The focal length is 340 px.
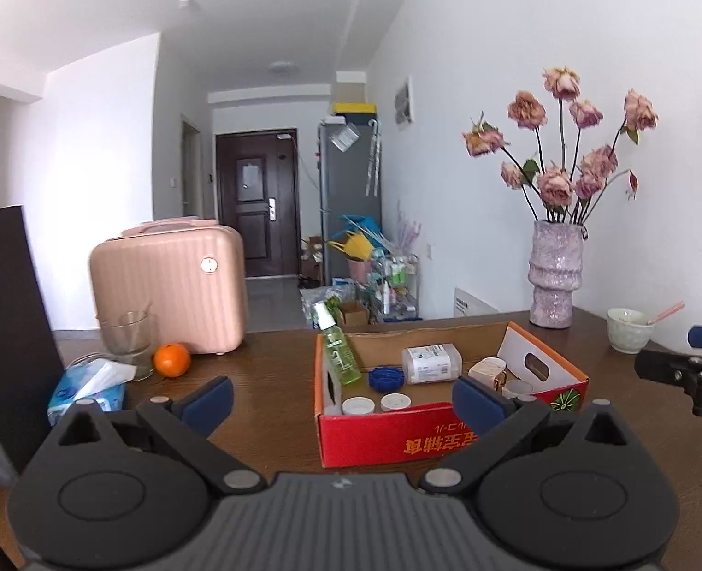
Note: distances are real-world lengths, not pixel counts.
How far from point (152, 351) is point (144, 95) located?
2.733 m

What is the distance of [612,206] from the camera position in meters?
0.686

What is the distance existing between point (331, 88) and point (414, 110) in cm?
248.6

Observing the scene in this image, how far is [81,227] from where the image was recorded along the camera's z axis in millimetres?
2287

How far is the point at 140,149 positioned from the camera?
2275mm

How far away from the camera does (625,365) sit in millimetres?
487

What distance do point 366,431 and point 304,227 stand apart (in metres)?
4.663

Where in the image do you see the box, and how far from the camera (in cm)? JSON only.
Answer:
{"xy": [438, 436], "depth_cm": 32.9}

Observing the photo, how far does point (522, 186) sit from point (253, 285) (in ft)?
13.494

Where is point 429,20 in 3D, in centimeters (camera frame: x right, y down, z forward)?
(48.3, -159.8, 158.3)

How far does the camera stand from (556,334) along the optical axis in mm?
663

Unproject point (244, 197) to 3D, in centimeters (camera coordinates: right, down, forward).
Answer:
(-149.4, -124.9, 461.4)

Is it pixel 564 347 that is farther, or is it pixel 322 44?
pixel 322 44

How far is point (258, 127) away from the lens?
4.399m

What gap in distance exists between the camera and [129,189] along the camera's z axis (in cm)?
232.6

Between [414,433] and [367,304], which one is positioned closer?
[414,433]

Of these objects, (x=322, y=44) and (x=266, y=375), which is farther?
(x=322, y=44)

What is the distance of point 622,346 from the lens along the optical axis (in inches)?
20.82
